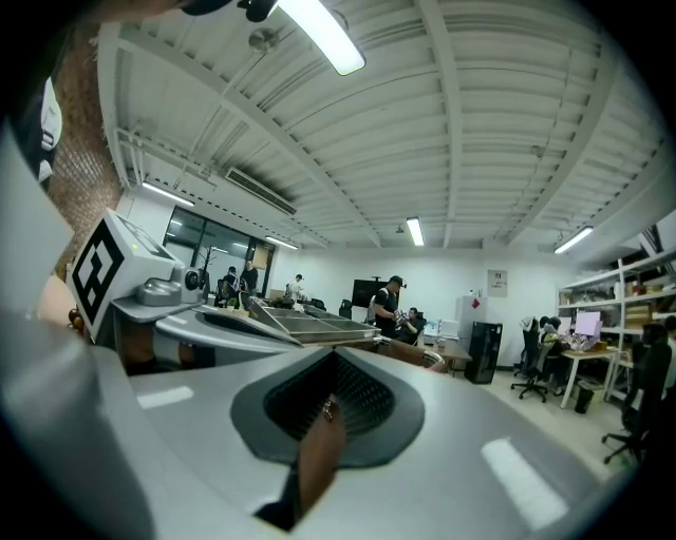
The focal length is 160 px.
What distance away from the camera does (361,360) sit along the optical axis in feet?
0.297

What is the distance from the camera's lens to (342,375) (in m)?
0.096

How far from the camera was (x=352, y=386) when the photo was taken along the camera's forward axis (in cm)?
8.4

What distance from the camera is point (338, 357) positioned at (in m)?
0.102

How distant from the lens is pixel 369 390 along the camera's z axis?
0.228ft
